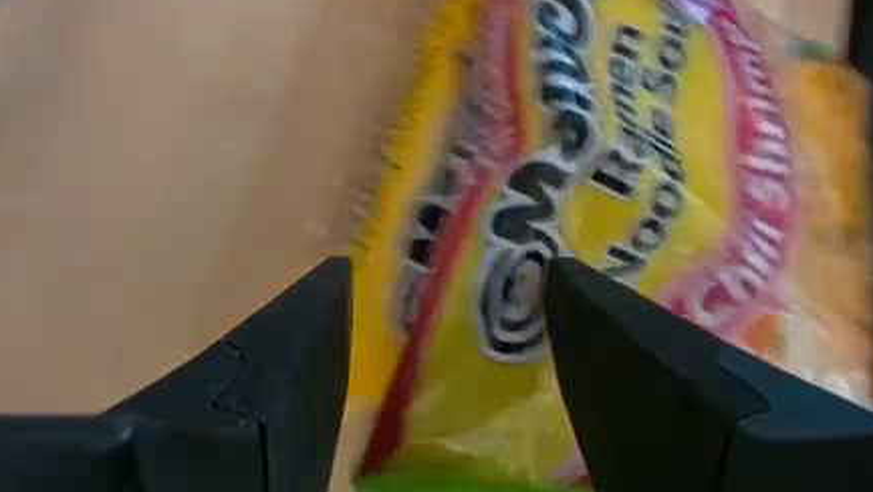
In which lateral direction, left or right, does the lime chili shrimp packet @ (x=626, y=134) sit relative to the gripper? right
